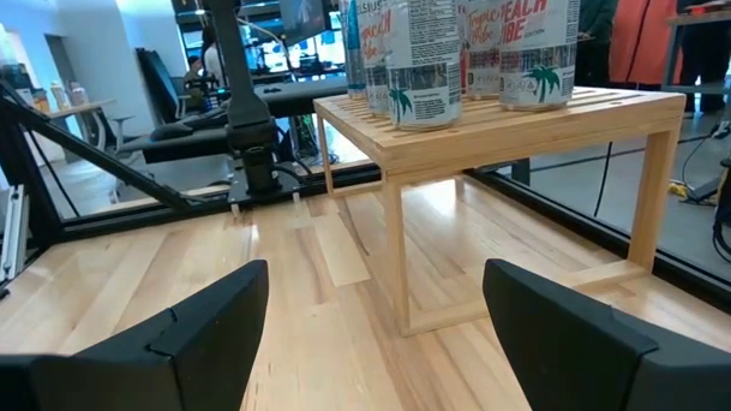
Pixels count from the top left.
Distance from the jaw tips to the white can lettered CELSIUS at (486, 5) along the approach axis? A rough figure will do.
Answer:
31 cm.
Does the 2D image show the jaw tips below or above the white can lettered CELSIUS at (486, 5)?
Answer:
Below.
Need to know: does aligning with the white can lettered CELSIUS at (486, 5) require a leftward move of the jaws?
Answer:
No.
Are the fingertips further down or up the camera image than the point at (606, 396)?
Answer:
Up.
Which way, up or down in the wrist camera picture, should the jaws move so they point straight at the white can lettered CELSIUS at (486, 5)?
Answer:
Up.
